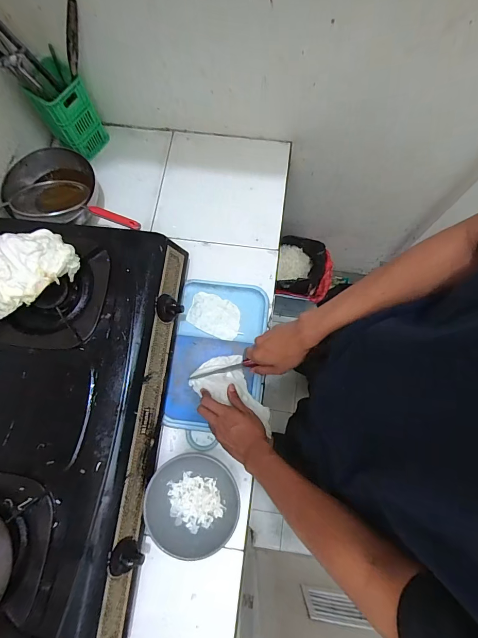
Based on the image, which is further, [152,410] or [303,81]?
[303,81]

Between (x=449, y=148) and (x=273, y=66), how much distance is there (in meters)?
0.489

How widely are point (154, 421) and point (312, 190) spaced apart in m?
0.796

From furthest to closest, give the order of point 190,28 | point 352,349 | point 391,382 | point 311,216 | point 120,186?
point 311,216, point 120,186, point 190,28, point 352,349, point 391,382

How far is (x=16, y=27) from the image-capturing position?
0.633m

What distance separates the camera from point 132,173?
0.813 m

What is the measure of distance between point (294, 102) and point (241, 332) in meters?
0.514

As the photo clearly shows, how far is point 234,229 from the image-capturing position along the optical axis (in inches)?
30.45

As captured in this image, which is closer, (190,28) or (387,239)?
(190,28)

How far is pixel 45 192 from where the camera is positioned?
74.0 centimetres

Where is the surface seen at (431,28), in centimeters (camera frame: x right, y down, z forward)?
(33.6, -50.6, 59.3)

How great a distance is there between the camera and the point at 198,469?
2.103 feet

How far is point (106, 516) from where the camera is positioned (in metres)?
0.534

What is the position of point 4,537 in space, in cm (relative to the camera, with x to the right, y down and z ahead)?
(-32.9, 30.7, 47.7)

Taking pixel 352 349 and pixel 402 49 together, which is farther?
pixel 402 49

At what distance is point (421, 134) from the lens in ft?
2.656

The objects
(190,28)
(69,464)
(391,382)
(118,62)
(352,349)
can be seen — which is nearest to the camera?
(391,382)

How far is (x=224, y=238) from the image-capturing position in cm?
77.0

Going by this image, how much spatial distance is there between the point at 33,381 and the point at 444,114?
999mm

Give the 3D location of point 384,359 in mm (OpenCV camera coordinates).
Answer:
(166, 47, 389)

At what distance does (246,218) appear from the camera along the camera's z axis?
77.5cm

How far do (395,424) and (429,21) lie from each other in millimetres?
685

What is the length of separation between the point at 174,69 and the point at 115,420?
2.257ft
